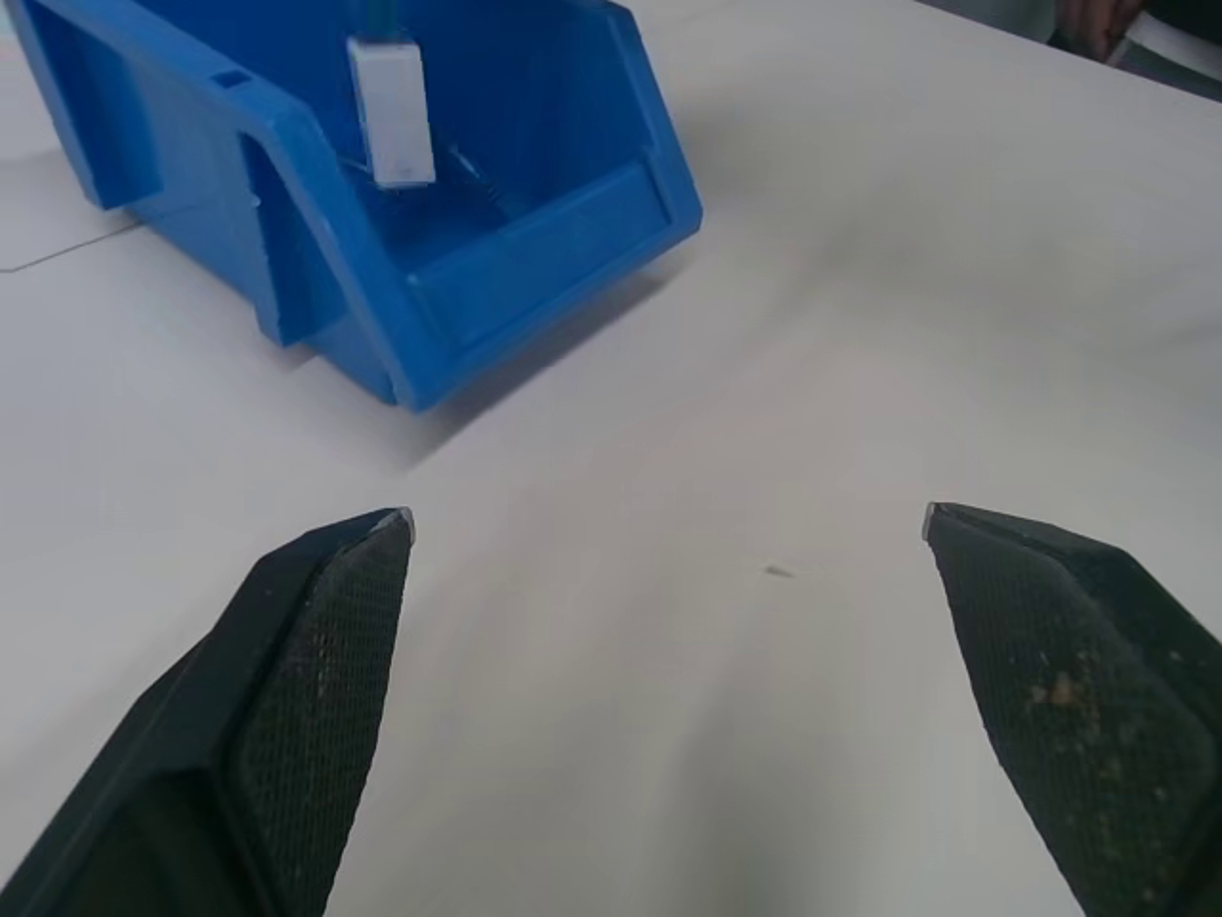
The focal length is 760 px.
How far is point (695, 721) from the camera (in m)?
0.162
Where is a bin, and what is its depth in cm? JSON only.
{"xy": [514, 230], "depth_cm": 20.2}
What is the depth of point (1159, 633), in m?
0.066
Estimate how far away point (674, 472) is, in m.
0.214
